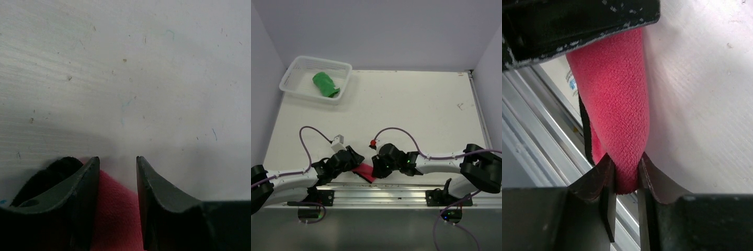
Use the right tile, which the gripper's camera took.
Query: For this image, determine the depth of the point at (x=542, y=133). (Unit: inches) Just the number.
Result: 8.4
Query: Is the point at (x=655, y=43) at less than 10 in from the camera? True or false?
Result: True.
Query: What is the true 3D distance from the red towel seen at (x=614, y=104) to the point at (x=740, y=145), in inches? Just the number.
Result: 3.4
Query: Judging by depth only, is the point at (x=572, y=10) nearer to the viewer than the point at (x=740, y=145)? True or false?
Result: True.
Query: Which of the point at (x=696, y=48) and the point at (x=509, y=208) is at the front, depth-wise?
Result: point at (x=509, y=208)
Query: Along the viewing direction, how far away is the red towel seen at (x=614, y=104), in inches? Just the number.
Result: 4.9
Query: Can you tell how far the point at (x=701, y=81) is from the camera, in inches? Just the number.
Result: 5.3
